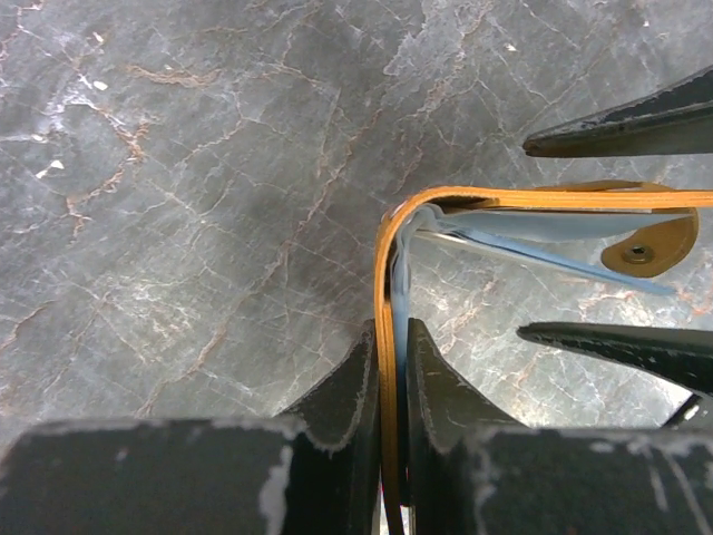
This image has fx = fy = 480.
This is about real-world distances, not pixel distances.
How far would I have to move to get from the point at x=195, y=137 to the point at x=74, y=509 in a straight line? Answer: 17.1 cm.
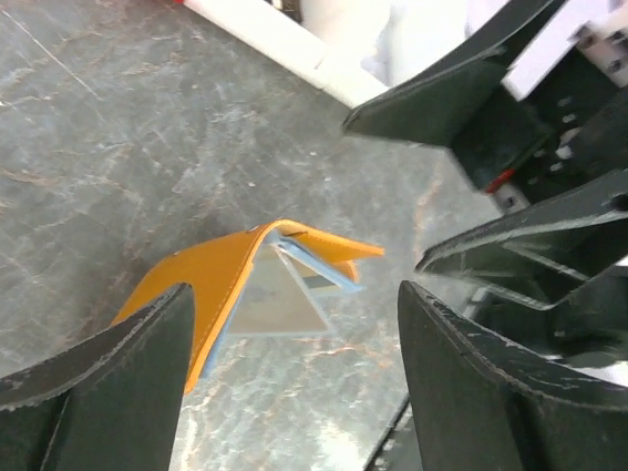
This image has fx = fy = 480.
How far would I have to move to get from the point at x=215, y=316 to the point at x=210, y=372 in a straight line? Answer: 11.7 cm.
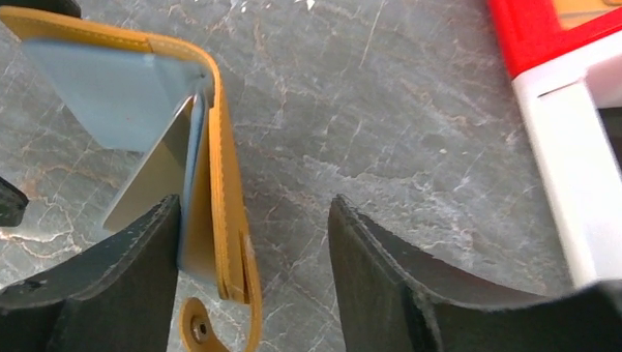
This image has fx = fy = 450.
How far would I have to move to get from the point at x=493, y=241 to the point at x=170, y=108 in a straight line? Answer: 17.5 cm.
